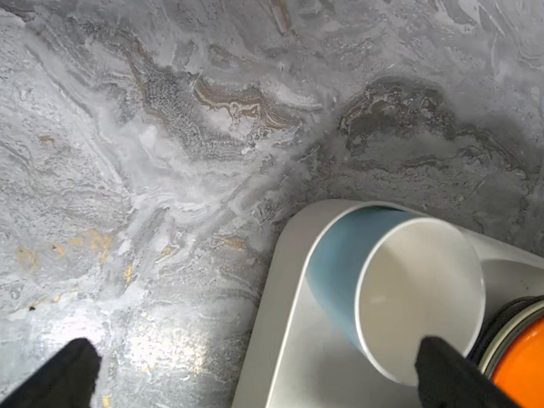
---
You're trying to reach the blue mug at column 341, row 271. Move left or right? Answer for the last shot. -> right
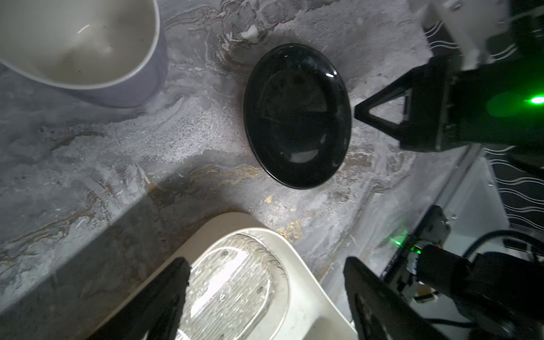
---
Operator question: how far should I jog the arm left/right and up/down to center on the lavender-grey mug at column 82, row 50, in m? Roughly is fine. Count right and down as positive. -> -0.16, -0.09
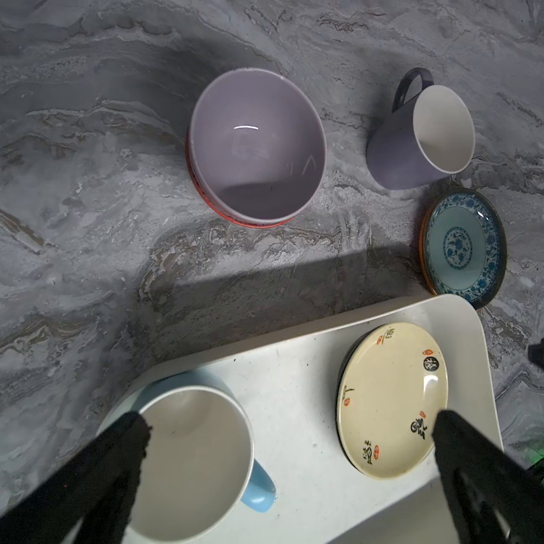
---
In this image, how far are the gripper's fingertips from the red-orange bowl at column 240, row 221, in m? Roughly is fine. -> 0.18
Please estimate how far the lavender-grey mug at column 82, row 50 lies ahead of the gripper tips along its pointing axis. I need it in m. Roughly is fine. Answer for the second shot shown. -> 0.13
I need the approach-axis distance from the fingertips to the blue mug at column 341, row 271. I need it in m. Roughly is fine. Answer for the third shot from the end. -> 0.08
